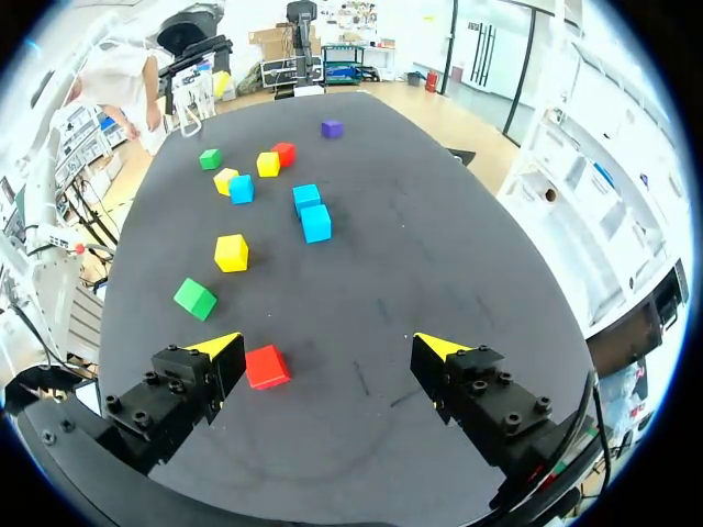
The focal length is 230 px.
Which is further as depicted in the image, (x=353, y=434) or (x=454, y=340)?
(x=454, y=340)

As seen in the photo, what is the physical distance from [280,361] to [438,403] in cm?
14.2

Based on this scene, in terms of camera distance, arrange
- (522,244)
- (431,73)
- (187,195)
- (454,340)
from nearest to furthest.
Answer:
1. (454,340)
2. (522,244)
3. (187,195)
4. (431,73)

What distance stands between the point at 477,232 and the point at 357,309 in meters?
0.214

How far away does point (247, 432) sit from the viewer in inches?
6.02

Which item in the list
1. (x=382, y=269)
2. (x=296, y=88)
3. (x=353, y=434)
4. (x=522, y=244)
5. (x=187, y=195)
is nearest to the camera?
(x=353, y=434)

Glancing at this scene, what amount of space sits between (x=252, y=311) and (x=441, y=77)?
515.0cm

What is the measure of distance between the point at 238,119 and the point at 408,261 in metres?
0.585

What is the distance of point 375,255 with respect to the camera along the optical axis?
0.268 metres

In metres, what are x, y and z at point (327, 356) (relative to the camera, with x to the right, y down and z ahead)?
(-0.008, 0.094, 0.201)

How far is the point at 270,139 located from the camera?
43.4 centimetres

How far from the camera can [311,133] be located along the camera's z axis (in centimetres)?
44.7

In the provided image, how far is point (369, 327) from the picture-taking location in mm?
218

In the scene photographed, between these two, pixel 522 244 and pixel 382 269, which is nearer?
pixel 382 269

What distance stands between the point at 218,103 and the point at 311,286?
4305 millimetres

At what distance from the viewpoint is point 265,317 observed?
221 mm

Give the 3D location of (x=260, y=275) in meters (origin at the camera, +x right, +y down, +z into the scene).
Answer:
(-0.085, 0.022, 0.250)

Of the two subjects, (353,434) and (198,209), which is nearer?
(353,434)

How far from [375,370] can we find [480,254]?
0.681ft

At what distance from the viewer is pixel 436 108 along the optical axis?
2.780 meters

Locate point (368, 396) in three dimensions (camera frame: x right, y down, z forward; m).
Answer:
(0.029, 0.127, 0.179)

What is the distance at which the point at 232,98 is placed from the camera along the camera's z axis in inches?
120.75

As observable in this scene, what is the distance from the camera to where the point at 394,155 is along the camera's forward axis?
0.398m
